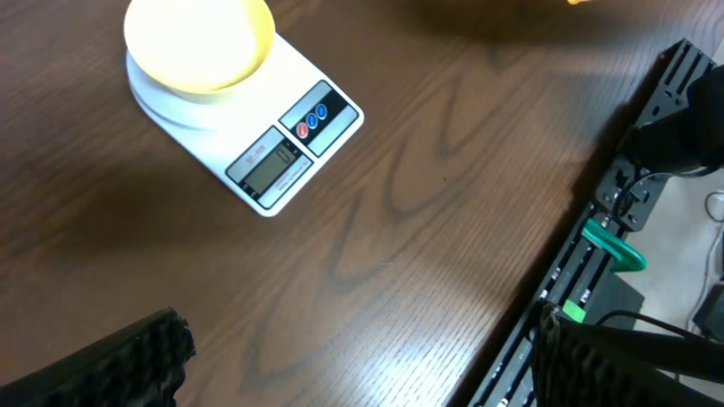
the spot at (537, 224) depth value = 0.418 m
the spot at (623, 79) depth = 0.488 m
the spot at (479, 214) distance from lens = 0.407 m
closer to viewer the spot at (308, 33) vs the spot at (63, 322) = the spot at (63, 322)
